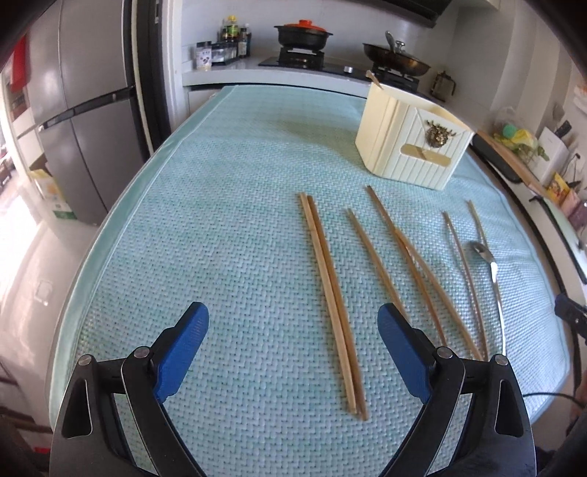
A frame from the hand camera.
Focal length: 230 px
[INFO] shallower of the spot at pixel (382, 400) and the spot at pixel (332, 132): spot at pixel (382, 400)
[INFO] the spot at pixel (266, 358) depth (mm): 150
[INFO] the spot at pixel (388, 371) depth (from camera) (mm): 147
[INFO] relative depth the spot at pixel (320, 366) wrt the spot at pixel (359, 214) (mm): -107
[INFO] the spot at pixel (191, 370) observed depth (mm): 135
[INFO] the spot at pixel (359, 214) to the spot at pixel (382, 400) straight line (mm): 197
